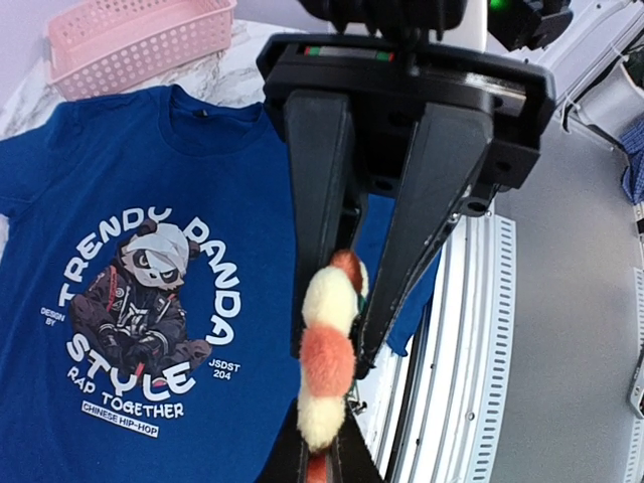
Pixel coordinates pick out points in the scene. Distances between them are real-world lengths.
(1) what is distance between pixel (281, 292) and pixel (150, 265)
Solution: approx 5.9 in
(2) Is pixel (337, 448) nearer the camera than pixel (516, 456), or is it the reverse?
Solution: The nearer one is pixel (337, 448).
(3) Depth to pixel (150, 265), please.
Solution: About 13.7 in.
(4) Tell me how far into the scene pixel (283, 411) sits, measured from the camera.
Solution: 12.5 in.
(5) Pixel (169, 106) vs pixel (495, 442): is the first one nearer the camera?
Solution: No
